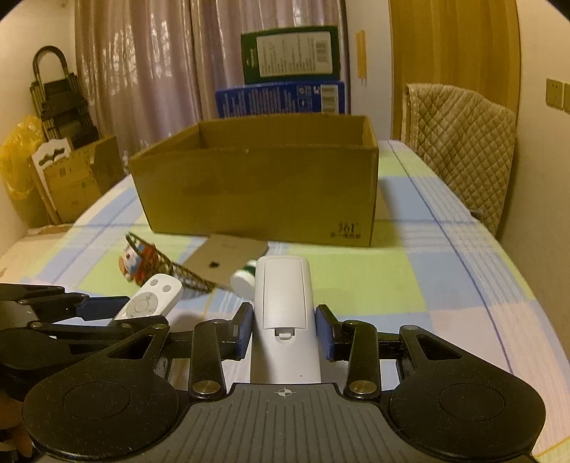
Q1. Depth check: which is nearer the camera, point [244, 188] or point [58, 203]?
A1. point [244, 188]

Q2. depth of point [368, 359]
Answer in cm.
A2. 7.0 cm

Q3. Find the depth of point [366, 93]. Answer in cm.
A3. 94.4 cm

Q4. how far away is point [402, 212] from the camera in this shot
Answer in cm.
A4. 39.0 cm

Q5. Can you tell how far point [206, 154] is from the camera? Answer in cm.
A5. 29.2 cm

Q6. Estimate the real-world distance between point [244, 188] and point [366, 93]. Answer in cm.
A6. 93.4 cm

